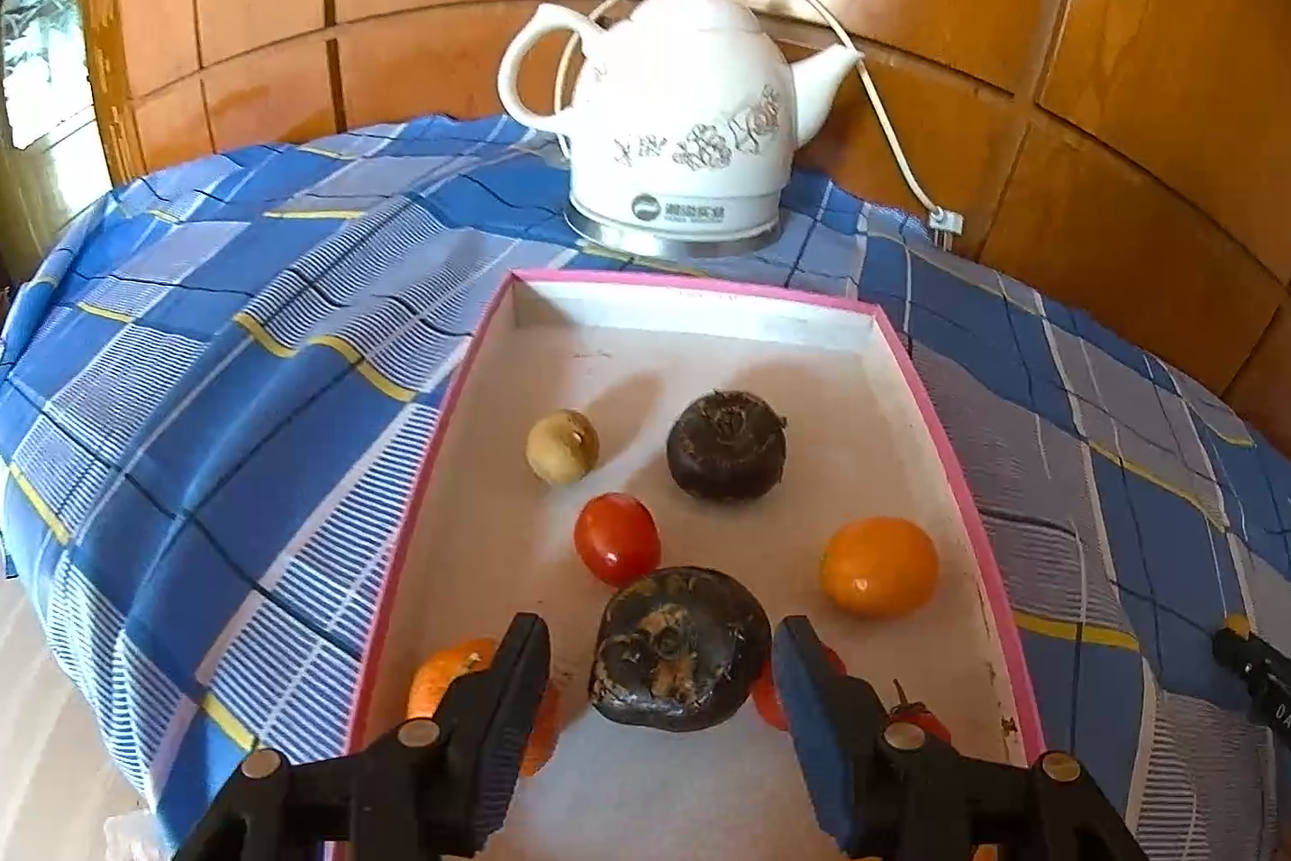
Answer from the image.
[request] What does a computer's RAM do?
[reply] Temporarily stores data in active use.
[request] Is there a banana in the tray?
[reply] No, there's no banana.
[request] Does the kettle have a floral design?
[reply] Yes, there is a floral pattern on its side.
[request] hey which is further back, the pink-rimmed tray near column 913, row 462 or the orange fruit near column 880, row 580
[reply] pink-rimmed tray
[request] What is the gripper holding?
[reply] The gripper doesn't appear to be holding anything; its jaws are open around a dark, round item in the tray.
